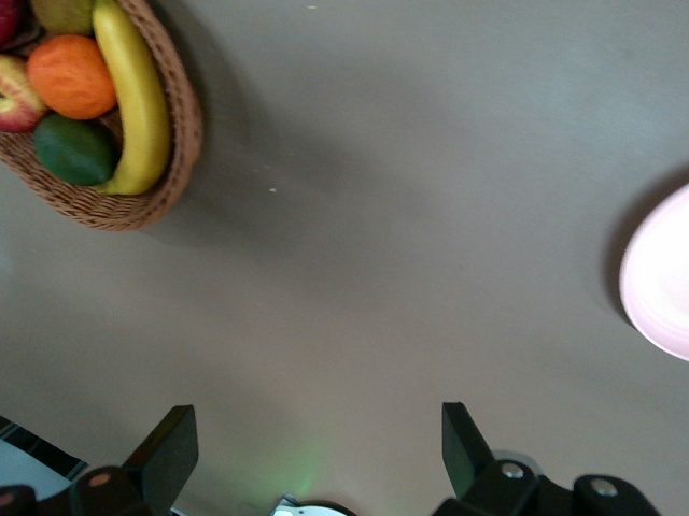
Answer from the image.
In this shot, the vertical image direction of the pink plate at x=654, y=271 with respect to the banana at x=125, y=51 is down.
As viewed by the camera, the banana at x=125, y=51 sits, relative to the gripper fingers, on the left.
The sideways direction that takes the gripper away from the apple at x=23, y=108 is right.
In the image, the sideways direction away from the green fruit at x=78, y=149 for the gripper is right.
